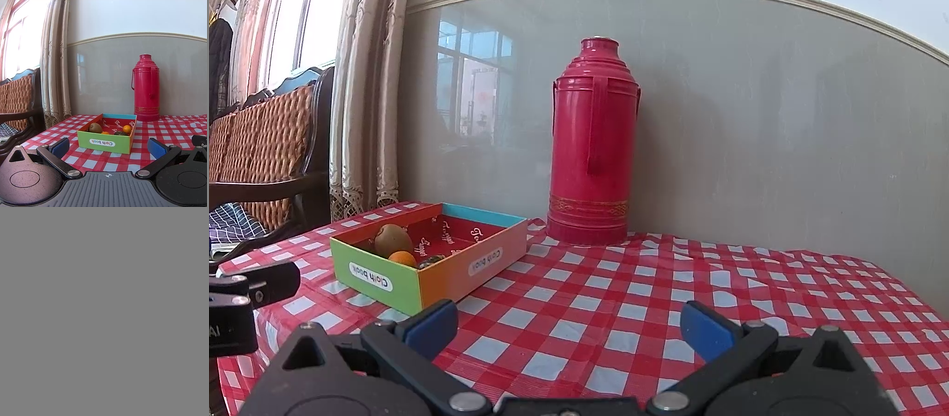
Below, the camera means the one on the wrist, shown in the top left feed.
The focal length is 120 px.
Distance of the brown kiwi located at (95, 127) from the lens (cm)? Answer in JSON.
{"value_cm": 41.7}
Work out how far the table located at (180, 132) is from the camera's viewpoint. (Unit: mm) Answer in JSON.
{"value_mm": 411}
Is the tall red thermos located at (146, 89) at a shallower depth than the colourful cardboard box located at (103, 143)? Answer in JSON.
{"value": false}
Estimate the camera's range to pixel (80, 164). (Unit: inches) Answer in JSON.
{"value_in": 10.8}
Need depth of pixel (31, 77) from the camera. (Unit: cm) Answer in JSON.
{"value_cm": 82.8}
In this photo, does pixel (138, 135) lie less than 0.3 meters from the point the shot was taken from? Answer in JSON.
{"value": false}
